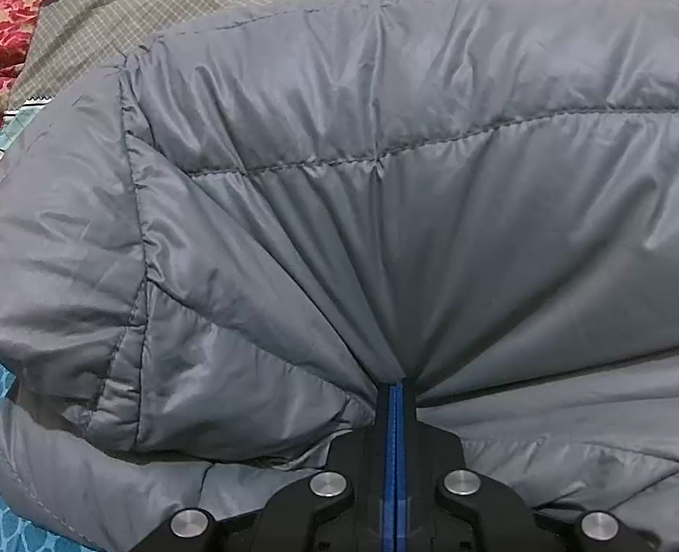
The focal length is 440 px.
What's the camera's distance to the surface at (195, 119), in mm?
~95 mm

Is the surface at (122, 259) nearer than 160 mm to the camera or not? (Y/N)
Y

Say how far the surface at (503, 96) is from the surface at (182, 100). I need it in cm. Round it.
~7 cm

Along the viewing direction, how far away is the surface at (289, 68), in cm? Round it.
~9 cm

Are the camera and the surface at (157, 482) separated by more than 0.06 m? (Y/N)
Y

